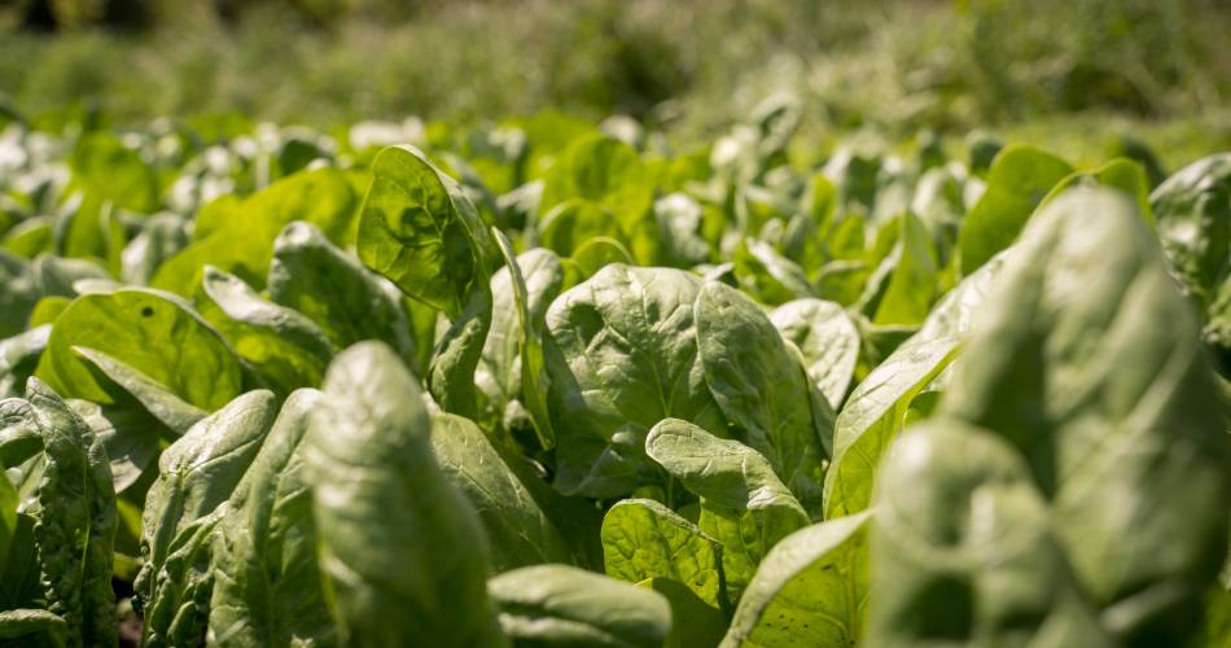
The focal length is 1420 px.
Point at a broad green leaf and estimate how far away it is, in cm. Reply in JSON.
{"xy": [897, 394], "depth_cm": 41.4}
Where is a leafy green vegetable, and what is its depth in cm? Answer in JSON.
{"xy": [140, 347], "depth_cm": 53.3}
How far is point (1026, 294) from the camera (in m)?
0.322
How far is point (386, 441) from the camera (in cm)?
32.7
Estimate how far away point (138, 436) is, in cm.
52.8
